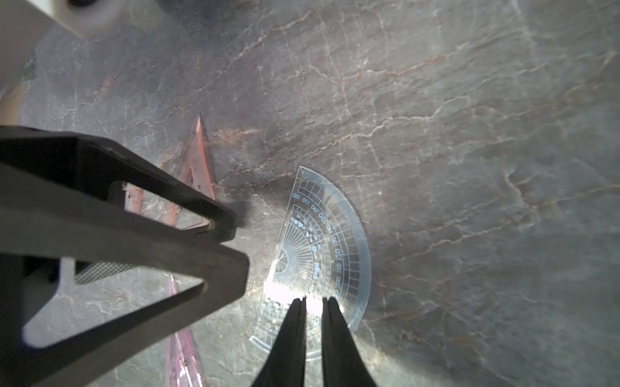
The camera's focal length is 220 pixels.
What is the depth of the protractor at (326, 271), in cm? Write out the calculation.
Physical size ≈ 5.5 cm
Edge pixels: (274, 256), (370, 284)
Size in the image = √((370 - 274)² + (284 - 256)²) = 100 px
Depth = focal length × physical size / size in the image = 220 × 5.5 / 100 = 12.1 cm
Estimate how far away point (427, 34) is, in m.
0.100
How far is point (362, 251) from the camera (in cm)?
11.0
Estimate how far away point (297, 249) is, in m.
0.124
